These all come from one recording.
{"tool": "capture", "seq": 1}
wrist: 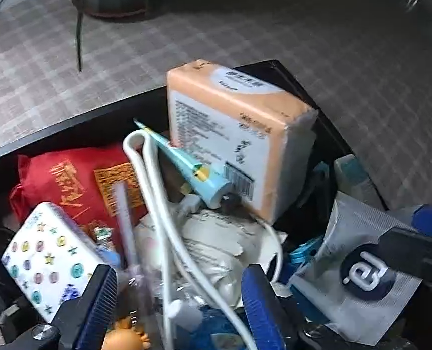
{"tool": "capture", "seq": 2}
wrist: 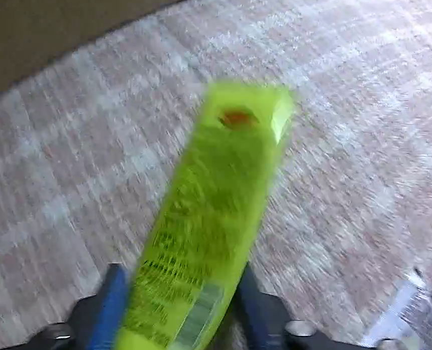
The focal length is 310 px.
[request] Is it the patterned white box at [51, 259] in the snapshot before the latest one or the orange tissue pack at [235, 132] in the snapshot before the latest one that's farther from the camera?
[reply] orange tissue pack
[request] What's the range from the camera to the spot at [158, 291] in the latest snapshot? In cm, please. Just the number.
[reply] 8.3
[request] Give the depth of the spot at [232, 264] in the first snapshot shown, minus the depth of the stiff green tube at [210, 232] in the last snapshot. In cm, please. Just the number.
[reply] 9.9
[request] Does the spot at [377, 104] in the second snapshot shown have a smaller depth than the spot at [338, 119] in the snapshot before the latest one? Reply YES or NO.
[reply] YES
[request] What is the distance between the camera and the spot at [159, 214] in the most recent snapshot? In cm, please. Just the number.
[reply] 9.2
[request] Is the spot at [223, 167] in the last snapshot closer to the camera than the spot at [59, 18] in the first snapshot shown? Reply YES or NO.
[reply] YES
